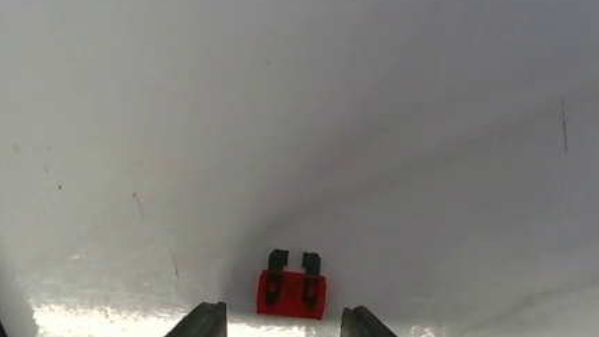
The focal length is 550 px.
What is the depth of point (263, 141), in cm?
14.2
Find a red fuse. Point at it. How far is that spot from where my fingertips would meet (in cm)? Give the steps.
Where the fingertips would meet: at (272, 317), depth: about 14.9 cm
Red fuse: at (286, 292), depth: about 15.1 cm
Forward = object depth - fingertip depth = 15.1 - 14.9 = 0.2 cm
Right of the fingertips: about 0.4 cm
Down from the fingertips: about -0.7 cm
Straight-line distance = sqrt(forward^2 + right^2 + down^2) = sqrt(0.2^2 + 0.4^2 + (-0.7)^2) = 0.8 cm
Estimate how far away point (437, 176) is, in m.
0.14
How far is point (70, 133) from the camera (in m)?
0.14
